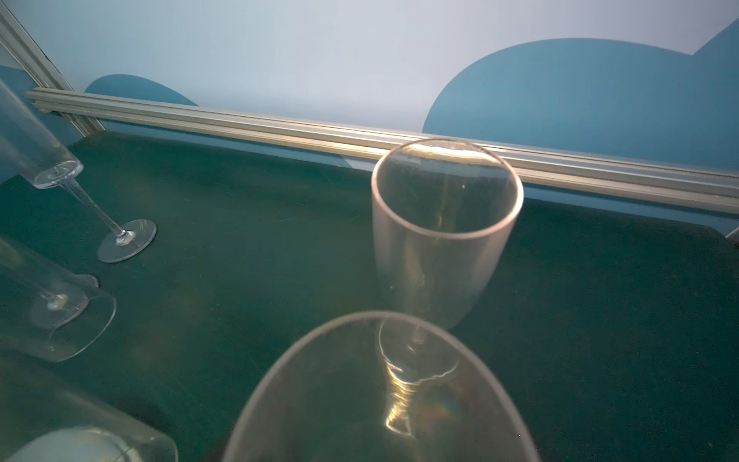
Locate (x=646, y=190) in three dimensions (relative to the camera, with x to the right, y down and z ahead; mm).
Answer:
(308, -20, 290)

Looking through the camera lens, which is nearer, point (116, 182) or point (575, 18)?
point (575, 18)

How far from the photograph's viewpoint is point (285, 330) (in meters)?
0.27

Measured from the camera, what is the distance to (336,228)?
0.36 m

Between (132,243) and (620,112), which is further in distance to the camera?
(132,243)

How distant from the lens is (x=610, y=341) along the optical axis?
0.804ft

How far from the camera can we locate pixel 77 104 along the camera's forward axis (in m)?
0.52

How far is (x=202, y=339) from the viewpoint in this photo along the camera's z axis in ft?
0.88

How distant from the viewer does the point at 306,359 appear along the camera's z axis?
7.9cm

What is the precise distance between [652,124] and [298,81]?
1.452 feet

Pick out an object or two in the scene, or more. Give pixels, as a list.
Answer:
- upright wine glass (399, 399)

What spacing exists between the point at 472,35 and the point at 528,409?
1.123ft

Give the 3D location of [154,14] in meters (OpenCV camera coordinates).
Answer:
(-0.327, -0.274, 0.387)

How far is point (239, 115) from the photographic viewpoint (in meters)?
0.42

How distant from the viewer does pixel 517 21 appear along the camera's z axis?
26.4 centimetres

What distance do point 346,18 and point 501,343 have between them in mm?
375

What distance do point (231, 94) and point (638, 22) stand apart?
1.725 ft

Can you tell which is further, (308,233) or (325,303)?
(308,233)
